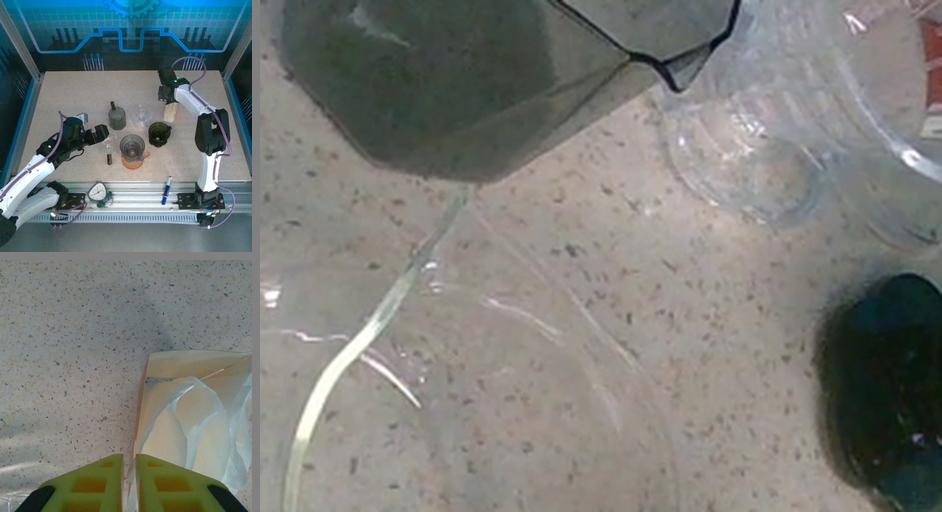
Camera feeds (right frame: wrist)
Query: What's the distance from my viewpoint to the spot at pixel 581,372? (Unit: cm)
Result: 31.0
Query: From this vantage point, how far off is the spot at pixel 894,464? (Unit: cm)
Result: 36.8
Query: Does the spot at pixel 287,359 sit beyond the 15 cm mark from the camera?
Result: Yes
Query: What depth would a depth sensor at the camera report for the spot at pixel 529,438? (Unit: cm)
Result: 29.4
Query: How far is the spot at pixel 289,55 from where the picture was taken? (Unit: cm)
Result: 27.0
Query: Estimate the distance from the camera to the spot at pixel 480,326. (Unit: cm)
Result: 29.2
